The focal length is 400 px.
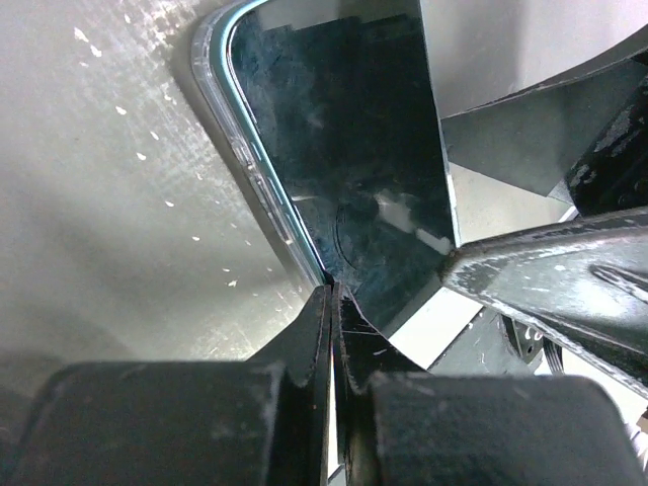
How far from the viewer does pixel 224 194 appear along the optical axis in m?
0.127

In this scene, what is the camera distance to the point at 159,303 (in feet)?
0.413

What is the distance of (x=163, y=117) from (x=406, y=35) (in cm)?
9.4

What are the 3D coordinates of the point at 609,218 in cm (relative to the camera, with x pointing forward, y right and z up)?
(9.2, 6.6, 0.6)

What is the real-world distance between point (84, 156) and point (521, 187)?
0.167 m

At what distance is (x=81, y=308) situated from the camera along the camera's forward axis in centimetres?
11.3

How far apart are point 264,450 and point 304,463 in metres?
0.033

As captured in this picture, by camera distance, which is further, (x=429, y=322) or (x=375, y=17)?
(x=429, y=322)

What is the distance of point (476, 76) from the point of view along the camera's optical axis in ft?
0.586

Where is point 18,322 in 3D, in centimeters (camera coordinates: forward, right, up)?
(10.5, -8.3, -2.1)

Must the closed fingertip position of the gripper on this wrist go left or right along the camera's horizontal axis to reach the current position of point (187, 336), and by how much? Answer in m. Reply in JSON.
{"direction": "left", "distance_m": 0.049}

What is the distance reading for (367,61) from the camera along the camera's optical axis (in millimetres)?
141

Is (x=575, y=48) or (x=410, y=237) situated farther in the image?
(x=575, y=48)

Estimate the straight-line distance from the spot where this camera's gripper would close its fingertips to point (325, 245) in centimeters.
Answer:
1.9

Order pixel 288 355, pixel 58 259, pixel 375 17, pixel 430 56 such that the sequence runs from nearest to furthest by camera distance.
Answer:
pixel 288 355 < pixel 58 259 < pixel 375 17 < pixel 430 56

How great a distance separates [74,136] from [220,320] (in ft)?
0.241

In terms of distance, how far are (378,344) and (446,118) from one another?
114 millimetres

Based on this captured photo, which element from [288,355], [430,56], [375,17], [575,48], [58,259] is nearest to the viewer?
[288,355]

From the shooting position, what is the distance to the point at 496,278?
104 mm

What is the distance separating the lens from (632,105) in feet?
0.480

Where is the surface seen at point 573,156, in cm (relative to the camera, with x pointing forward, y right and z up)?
(16.3, 10.1, 3.6)

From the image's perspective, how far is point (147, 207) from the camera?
115 mm

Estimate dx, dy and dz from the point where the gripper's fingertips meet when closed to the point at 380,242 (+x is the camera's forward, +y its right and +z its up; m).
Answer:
(0.019, 0.021, 0.020)

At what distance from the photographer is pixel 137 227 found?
11.5 centimetres

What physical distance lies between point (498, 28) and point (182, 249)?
0.167 metres

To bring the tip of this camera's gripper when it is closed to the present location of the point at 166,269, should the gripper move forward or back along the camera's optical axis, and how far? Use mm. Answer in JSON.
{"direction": "back", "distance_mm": 25}

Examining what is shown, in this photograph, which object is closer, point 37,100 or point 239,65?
point 37,100
